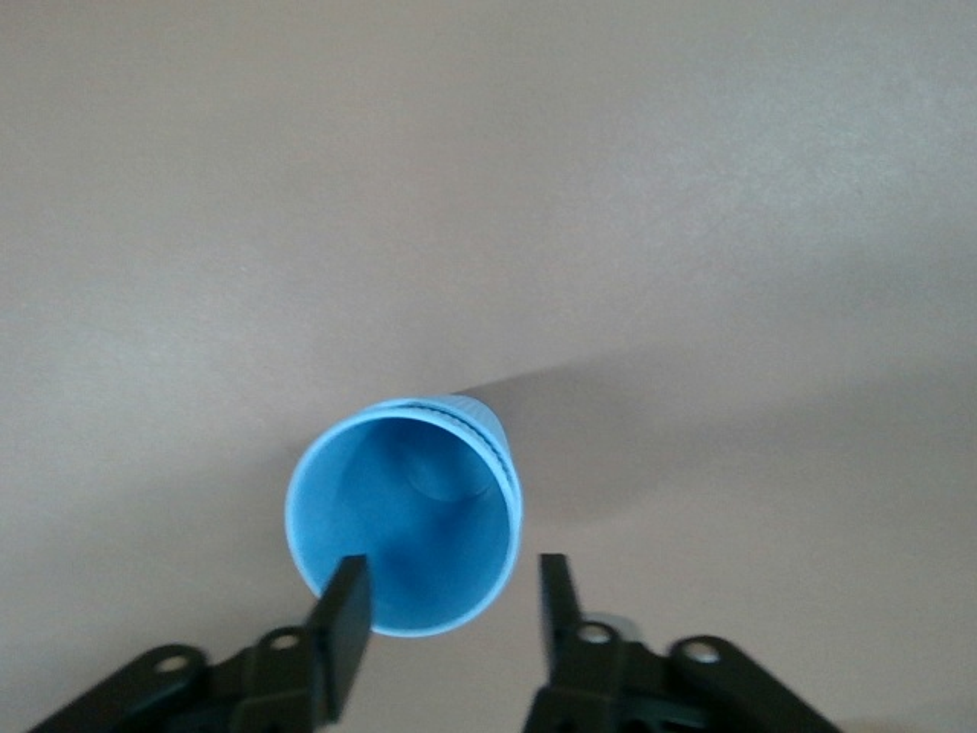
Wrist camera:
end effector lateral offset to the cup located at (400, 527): left 2.9cm
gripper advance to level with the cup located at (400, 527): 9.5cm
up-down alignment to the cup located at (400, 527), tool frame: down 2.1cm
